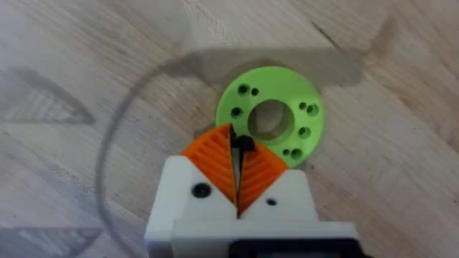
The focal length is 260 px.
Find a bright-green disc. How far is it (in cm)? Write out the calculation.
Position in the image: (271, 82)
Edge pixels: (230, 84), (320, 135)
Apparent size = sqrt((320 - 230)**2 + (135 - 84)**2) = 103 px
Actual size ~ 8.4 cm
Depth = focal length * actual size / apparent size = 260 * 8.4 / 103 = 21.2 cm
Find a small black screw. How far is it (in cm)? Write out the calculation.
Position in the image: (201, 190)
Edge pixels: (191, 190), (211, 190)
Apparent size = 211 - 191 = 20 px
Actual size ~ 1.0 cm
Depth = focal length * actual size / apparent size = 260 * 1.0 / 20 = 13.0 cm
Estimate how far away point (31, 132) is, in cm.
21.9
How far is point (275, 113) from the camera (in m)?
0.224
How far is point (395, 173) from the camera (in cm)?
24.4
